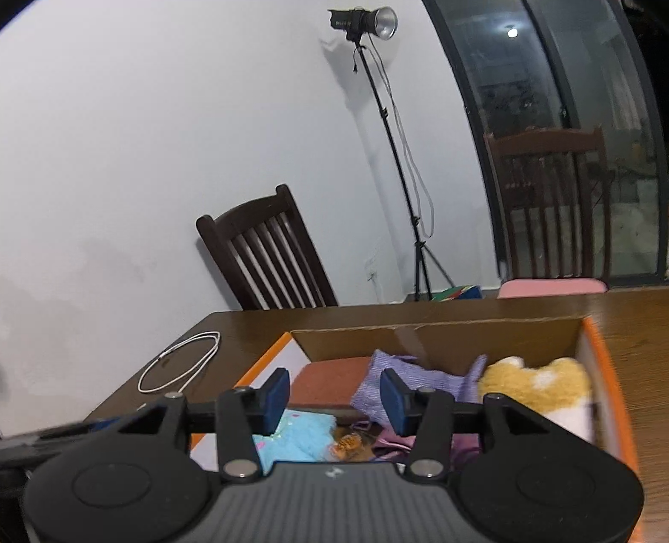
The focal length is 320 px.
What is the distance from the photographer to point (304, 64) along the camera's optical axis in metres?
1.270

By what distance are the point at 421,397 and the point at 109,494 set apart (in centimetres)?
8.9

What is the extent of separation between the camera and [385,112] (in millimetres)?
1384

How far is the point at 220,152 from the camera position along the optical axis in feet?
2.779

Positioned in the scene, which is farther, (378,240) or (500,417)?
(378,240)

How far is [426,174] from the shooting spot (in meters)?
1.610

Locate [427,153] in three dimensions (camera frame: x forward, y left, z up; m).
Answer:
(1.558, -0.494, 0.642)

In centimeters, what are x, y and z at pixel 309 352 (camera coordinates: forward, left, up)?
(37.0, 3.0, -9.7)

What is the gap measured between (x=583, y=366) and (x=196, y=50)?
1.161m

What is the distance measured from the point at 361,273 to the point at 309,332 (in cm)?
117.0

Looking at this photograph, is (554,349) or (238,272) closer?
(554,349)

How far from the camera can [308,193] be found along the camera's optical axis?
121.7cm

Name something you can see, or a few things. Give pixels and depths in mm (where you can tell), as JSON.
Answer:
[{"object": "orange-edged cardboard box", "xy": [441, 330], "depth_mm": 292}, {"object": "purple cloth", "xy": [403, 377]}, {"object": "small snack packet", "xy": [347, 443], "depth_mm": 249}, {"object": "blue plush", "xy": [298, 436], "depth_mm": 250}]

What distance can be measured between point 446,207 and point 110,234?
156.9 centimetres

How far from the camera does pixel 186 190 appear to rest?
2.428 ft

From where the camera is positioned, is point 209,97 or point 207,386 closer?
point 207,386

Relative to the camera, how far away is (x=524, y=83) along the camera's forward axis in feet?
4.072

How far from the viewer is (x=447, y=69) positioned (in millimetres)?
1328
